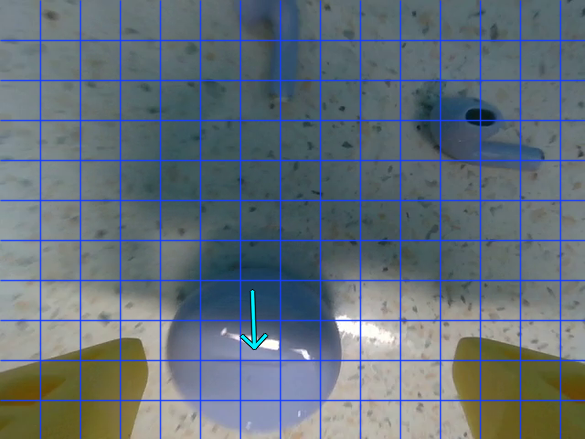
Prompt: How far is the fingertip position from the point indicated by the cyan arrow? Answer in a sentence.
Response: Measured at the fingertips, my distance to the point indicated by the cyan arrow is 1.2 cm.

